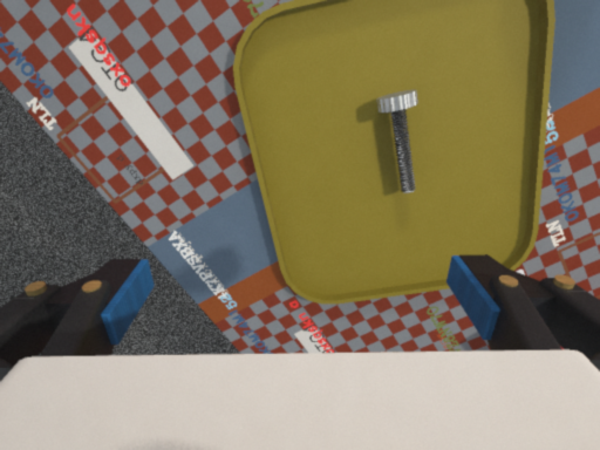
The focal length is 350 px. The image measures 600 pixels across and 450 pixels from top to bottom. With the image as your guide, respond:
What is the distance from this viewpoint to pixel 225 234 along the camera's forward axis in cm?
27.6

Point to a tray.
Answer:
(349,149)

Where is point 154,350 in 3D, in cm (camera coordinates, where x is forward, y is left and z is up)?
(156.5, 64.9, -56.1)

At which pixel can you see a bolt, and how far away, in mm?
[401, 133], 222 mm

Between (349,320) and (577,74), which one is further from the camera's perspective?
(349,320)

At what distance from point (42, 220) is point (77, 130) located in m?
1.349

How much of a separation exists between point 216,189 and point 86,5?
0.447 feet

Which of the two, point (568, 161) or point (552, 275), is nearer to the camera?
point (568, 161)

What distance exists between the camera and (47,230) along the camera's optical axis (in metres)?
1.339

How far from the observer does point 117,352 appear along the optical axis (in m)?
1.575

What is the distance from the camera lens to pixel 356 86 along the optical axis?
0.226m

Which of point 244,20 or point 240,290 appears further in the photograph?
point 240,290

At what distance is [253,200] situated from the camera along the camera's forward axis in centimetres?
26.4

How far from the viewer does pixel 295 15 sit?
0.212 metres

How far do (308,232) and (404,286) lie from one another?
0.296ft

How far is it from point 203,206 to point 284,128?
0.086 meters

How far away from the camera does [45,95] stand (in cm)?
23.8

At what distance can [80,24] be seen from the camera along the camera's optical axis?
22.0 cm

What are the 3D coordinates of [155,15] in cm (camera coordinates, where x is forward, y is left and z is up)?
(21.7, 8.9, 12.9)
